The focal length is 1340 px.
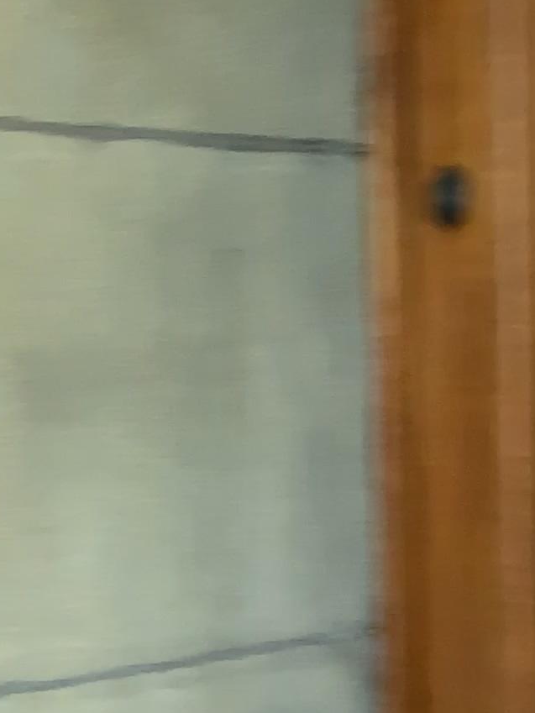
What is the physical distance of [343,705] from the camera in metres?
1.38

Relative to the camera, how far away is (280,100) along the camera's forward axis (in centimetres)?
134

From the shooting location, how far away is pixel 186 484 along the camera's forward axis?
1296mm

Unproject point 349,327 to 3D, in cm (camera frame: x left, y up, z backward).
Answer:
(-9, 3, -139)

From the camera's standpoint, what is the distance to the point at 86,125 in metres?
1.24

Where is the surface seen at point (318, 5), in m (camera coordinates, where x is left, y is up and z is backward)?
(-0.05, 0.36, -1.36)

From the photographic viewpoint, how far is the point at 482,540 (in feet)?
4.29

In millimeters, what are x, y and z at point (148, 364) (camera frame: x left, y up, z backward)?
(112, -7, -1274)

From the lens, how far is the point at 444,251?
133 centimetres

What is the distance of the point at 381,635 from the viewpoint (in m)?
1.40

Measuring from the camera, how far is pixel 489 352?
128 centimetres

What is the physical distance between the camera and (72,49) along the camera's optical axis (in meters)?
1.24
